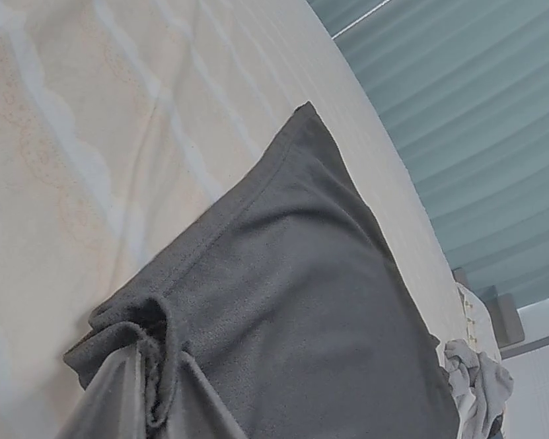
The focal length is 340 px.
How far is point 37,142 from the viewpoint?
110mm

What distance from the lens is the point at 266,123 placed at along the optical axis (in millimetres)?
313

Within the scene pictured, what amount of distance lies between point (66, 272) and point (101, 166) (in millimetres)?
52

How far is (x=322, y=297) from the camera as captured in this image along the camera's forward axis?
248mm

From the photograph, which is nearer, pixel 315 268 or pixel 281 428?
pixel 281 428

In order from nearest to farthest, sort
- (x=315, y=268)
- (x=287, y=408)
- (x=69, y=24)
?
(x=69, y=24) → (x=287, y=408) → (x=315, y=268)

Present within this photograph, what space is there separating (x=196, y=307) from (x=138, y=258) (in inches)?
1.37

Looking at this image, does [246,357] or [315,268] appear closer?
[246,357]

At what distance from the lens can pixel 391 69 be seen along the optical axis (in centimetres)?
158.0

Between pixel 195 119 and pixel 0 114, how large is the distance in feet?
0.430

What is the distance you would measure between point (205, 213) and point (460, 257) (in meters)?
1.969

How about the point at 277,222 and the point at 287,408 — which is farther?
the point at 277,222

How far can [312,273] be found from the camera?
24.4 centimetres

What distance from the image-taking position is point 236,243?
0.191 meters

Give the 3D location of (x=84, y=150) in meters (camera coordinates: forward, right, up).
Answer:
(0.129, -0.080, 0.029)

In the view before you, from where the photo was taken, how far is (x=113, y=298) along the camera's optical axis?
12.0 cm

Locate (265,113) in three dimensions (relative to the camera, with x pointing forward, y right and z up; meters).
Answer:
(0.322, -0.006, 0.100)

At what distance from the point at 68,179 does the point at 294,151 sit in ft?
0.741

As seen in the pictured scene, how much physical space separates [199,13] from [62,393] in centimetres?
32.4

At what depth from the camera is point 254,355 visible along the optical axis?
6.79 inches

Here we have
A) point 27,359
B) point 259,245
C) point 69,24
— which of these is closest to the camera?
point 27,359

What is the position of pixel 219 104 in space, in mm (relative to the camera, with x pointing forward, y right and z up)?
(251, -39, 87)

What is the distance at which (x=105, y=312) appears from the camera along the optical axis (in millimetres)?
111
